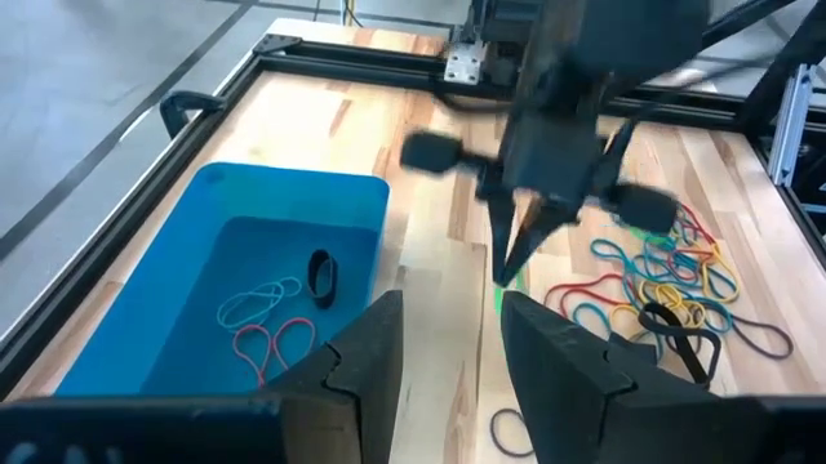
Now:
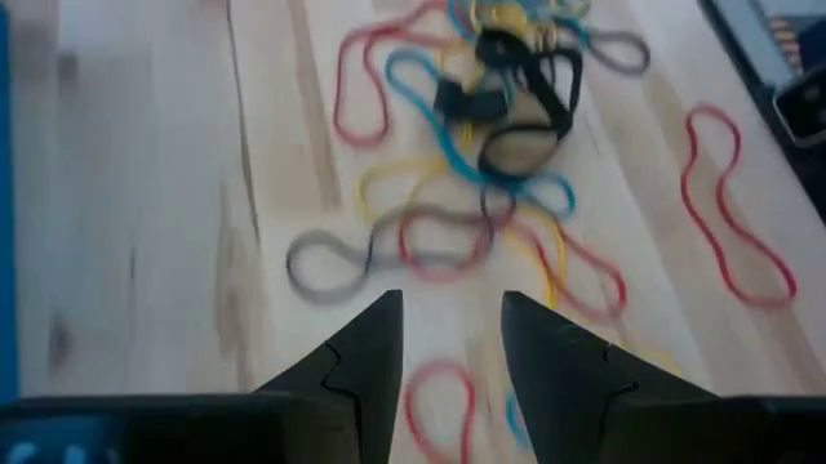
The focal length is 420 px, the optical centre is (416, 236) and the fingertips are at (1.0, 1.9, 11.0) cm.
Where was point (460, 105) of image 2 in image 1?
[622, 350]
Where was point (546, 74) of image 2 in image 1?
[693, 344]
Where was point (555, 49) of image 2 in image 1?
[702, 326]
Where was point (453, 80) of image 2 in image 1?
[620, 330]
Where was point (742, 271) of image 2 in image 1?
out of view
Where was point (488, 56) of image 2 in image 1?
[647, 321]
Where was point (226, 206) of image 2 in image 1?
[463, 373]
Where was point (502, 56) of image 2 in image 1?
[658, 323]
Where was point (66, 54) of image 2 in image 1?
[402, 266]
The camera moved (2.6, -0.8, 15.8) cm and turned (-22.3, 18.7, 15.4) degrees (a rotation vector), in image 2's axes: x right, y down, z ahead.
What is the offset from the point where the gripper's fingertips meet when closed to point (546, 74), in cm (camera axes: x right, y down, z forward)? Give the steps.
Same point in image 1: (693, 344)
Lens distortion: too large to triangulate
Depth by eye ≈ 27.9 cm
Right of the camera ≈ 8.7 cm
Down from the camera ≈ -10.9 cm
From the fingertips = (right, down, depth) − fingertips = (8.7, -10.9, 27.9) − (1.0, 1.9, 11.0) = (7.7, -12.8, 16.9) cm
Would the fingertips close on that exact spot? no
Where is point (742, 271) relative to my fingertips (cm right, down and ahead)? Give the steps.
Same point in image 1: out of view, so can't triangulate
Depth by eye ≈ 25.6 cm
Right of the camera ≈ 20.2 cm
Down from the camera ≈ 2.2 cm
From the fingertips = (right, down, depth) − fingertips = (20.2, 2.2, 25.6) − (1.0, 1.9, 11.0) = (19.2, 0.3, 14.6) cm
Would the fingertips close on that exact spot? no
